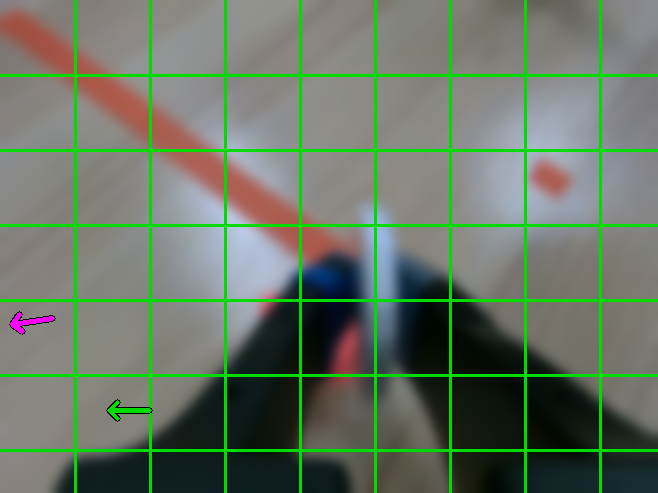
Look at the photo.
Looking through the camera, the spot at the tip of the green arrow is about 0.17 m away.
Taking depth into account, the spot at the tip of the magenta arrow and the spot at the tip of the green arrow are 0.06 m apart.
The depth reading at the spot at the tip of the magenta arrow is 0.18 m.
